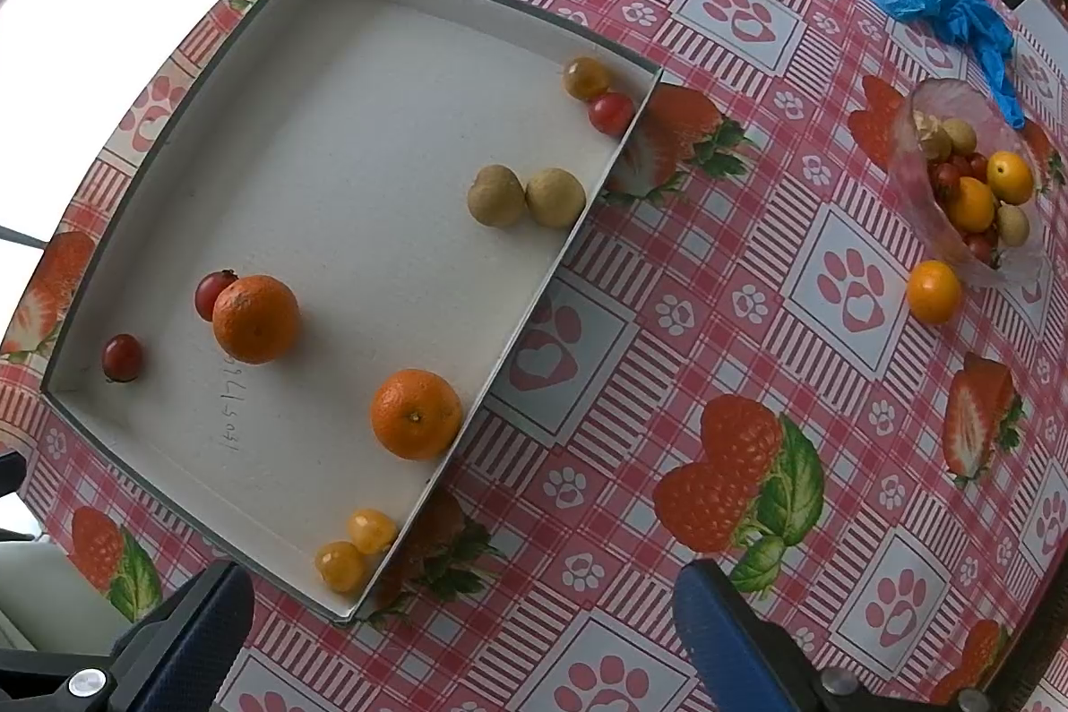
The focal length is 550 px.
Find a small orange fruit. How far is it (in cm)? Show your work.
Pixel: (417, 412)
Edges: (372, 400), (458, 428)
Size in pixels = √((458 - 372)² + (428 - 400)²) = 90 px
Physical size ≈ 3.8 cm
Depth = focal length · physical size / size in pixels = 550 · 3.8 / 90 = 23.2 cm
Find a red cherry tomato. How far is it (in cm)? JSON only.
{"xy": [611, 113], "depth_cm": 23.0}
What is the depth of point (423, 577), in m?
0.258
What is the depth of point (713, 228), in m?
0.244
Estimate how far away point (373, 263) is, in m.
0.256
